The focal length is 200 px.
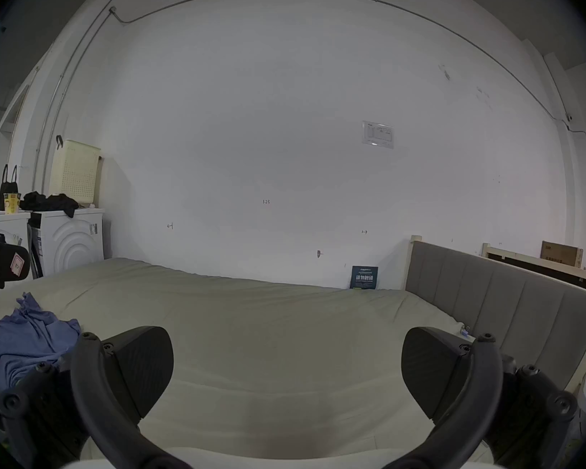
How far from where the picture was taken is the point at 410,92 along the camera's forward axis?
43.54 inches

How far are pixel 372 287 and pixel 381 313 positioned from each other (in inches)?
17.87

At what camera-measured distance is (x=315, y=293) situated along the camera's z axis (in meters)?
1.031

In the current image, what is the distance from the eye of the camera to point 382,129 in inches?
44.97

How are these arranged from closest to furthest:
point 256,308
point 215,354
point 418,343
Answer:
point 418,343, point 215,354, point 256,308

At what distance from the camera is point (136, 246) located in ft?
3.971

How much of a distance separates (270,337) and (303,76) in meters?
1.488

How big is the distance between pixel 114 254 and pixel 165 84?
1408 millimetres

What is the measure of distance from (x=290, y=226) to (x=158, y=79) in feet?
5.287

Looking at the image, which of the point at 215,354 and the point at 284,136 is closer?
the point at 215,354

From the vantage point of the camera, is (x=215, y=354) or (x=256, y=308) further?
(x=256, y=308)

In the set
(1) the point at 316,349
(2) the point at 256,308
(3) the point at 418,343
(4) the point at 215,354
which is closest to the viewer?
(3) the point at 418,343

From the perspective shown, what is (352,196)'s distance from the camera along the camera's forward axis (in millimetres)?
1185

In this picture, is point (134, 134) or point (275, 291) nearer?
point (275, 291)

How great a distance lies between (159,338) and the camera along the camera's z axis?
70 millimetres

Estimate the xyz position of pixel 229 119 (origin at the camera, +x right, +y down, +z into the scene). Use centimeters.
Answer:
(-40.3, -73.5, 113.5)

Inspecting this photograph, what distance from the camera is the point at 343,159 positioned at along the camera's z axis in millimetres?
1164

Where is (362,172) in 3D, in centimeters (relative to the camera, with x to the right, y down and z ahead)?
(42.7, -38.0, 117.1)

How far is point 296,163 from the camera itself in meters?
1.166

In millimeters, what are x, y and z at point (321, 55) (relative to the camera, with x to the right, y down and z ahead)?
(207, -1273, 1077)

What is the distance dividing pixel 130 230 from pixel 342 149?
1.586 metres

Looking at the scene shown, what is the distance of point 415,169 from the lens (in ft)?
3.827

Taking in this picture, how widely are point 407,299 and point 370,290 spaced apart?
24.1cm
